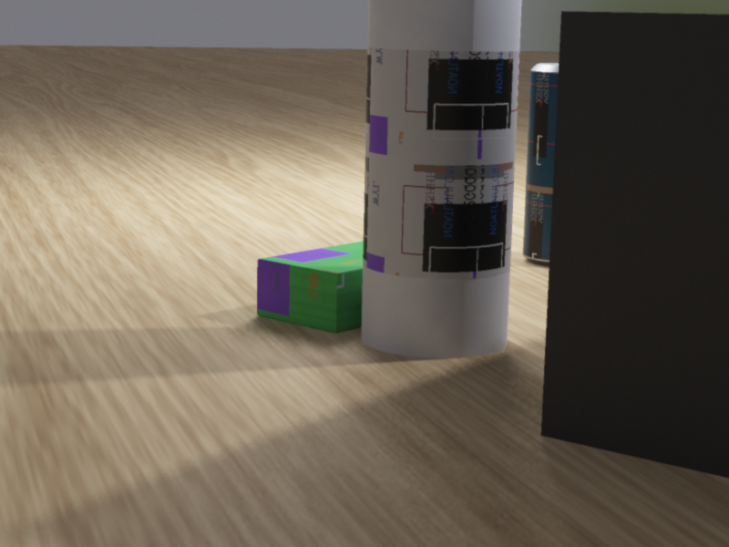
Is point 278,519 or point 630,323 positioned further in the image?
point 630,323

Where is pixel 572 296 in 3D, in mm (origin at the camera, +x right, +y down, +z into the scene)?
(82, 9, 546)

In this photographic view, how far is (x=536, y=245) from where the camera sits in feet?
3.06

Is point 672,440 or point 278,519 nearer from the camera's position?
point 278,519

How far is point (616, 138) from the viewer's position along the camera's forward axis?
0.53m

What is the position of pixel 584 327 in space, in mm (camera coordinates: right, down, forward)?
(87, 21, 545)

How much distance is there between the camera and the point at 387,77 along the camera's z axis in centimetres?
67.0

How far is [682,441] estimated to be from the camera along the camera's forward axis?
52.7 centimetres

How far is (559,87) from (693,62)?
5.6 centimetres

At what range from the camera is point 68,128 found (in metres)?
1.85

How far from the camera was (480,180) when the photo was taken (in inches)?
26.44

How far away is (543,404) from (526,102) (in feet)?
6.65

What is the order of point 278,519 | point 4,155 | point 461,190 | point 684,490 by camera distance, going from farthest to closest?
point 4,155, point 461,190, point 684,490, point 278,519

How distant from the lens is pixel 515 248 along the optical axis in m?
1.00

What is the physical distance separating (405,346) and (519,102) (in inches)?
74.88

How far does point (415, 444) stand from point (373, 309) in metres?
0.16

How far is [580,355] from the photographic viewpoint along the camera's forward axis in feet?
1.80

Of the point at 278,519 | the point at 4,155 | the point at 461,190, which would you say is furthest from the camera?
the point at 4,155

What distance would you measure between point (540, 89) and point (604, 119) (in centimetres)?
39.3

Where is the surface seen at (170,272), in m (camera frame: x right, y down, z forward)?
(-0.124, -0.001, 0.886)

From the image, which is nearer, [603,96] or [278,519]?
[278,519]

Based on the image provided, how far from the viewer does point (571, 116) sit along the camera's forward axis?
21.07 inches

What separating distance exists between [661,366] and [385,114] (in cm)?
21.1
